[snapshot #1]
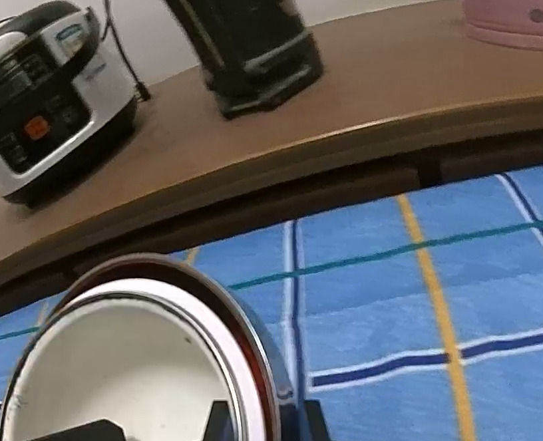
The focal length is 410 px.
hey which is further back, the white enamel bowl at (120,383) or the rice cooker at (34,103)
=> rice cooker
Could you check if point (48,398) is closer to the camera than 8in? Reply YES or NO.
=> YES
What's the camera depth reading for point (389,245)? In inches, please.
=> 9.6
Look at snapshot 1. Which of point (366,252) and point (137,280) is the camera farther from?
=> point (366,252)
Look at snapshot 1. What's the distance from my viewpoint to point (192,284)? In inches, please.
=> 5.1
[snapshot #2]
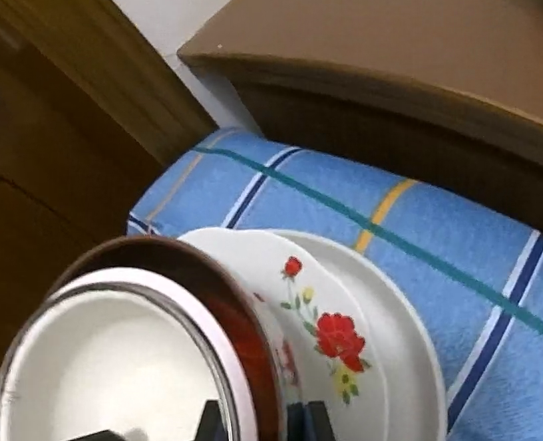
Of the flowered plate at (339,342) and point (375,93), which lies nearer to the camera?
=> flowered plate at (339,342)
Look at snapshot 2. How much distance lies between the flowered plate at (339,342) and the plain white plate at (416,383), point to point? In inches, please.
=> 1.6
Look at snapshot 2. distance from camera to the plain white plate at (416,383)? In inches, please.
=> 6.0
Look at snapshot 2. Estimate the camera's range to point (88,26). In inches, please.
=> 9.8
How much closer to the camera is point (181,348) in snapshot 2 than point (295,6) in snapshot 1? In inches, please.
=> 8.1
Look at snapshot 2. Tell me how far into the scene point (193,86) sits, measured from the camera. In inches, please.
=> 13.2
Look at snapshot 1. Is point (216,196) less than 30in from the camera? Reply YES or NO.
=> YES
